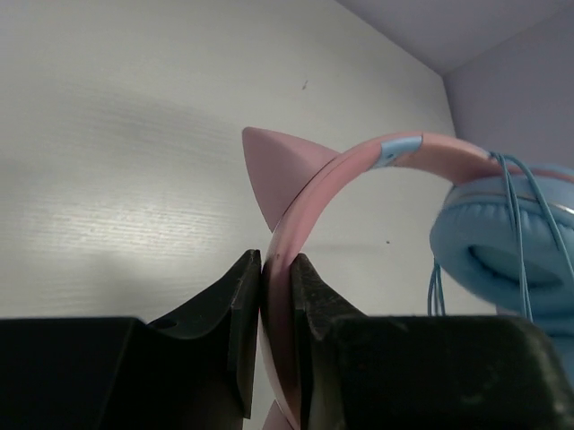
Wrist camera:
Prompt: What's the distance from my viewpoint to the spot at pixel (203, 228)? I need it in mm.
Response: Maybe 295 millimetres.

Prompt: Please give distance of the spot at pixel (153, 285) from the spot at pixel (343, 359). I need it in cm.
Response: Straight line: 25.2 centimetres.

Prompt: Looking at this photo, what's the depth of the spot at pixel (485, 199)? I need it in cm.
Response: It's about 16.3 centimetres away.

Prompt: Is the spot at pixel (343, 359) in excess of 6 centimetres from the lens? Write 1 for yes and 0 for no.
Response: 0

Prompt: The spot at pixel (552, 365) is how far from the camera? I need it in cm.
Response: It's about 3.2 centimetres away.

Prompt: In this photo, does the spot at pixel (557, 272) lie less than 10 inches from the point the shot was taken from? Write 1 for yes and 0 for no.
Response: 1

